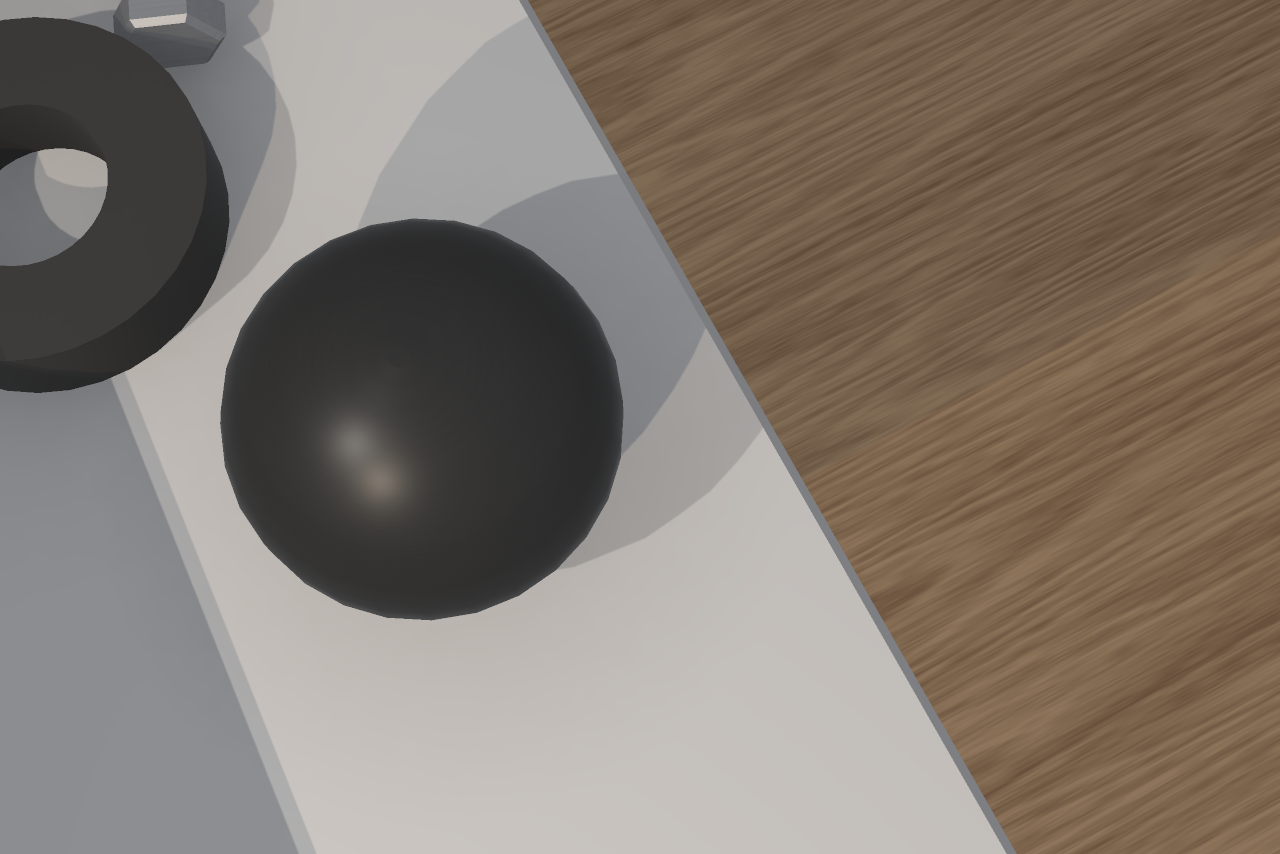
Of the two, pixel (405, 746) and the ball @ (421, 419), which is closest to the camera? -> The ball @ (421, 419)
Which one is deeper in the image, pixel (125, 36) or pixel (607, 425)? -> Pixel (125, 36)
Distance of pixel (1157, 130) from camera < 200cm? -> Yes
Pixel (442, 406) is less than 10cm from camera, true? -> No
